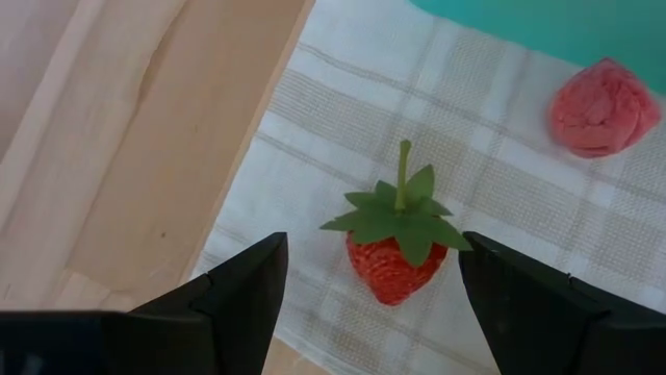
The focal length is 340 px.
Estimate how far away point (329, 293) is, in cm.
11.7
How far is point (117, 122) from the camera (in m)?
0.134
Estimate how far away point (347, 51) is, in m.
0.131
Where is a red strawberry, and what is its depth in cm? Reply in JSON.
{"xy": [394, 260], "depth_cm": 9.3}
